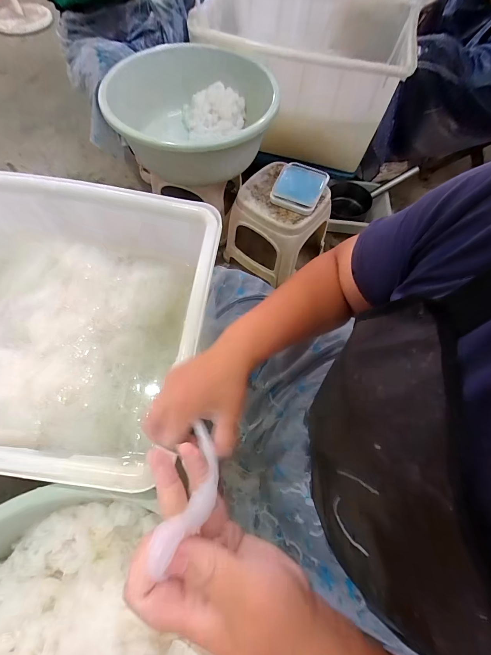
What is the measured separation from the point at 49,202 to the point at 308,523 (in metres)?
0.757

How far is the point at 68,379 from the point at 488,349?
2.066 ft

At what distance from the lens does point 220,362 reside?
0.316 m

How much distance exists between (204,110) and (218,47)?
0.161 meters

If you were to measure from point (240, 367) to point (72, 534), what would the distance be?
0.345 meters

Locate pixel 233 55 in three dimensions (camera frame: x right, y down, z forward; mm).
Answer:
(-35, -821, 896)

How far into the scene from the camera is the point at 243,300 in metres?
0.533

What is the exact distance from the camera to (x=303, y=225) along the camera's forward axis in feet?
2.740

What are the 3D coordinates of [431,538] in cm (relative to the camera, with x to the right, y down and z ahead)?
(11.3, 12.8, 17.9)

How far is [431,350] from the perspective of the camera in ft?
0.679

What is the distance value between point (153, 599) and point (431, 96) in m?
1.499

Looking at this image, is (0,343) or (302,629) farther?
(0,343)

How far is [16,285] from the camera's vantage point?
0.637 m

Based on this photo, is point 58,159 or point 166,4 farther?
point 58,159

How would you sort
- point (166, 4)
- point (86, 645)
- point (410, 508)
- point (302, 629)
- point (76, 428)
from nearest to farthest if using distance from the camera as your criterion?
point (302, 629), point (410, 508), point (86, 645), point (76, 428), point (166, 4)

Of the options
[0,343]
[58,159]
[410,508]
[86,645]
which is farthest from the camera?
[58,159]

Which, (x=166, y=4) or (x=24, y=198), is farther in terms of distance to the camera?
(x=166, y=4)

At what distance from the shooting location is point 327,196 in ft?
2.946

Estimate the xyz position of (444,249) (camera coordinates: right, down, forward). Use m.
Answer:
(0.149, -0.059, 0.221)

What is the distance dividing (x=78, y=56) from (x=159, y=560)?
131.3 centimetres

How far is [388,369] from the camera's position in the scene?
23.1cm

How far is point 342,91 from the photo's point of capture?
93.1 cm

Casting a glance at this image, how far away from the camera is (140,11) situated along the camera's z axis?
934mm
